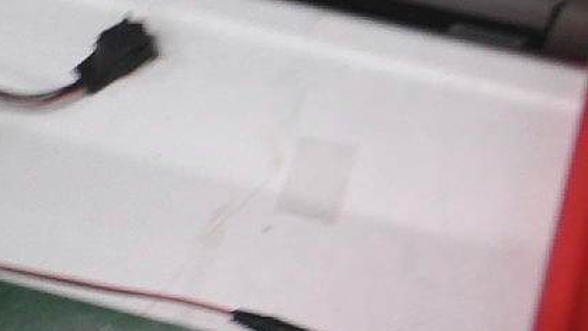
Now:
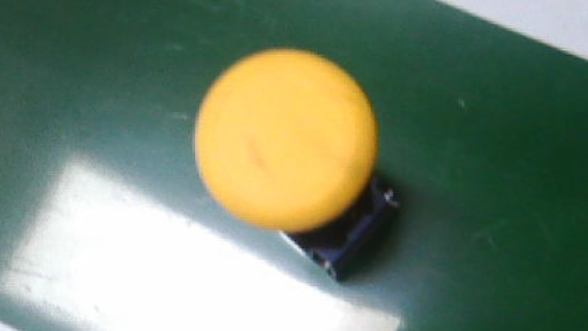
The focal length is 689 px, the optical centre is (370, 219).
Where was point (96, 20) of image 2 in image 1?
out of view
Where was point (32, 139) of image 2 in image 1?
out of view
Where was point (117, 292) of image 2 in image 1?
out of view
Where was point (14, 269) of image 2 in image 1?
out of view
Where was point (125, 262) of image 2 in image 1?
out of view
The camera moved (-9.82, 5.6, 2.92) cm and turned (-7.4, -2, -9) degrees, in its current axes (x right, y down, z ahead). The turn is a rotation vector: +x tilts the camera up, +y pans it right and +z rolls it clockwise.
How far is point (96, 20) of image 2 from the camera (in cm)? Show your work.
In image 1: out of view, so can't triangulate
Depth by eye ~ 22.7 cm
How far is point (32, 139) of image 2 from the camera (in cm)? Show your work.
In image 1: out of view, so can't triangulate
Depth by eye ~ 22.1 cm
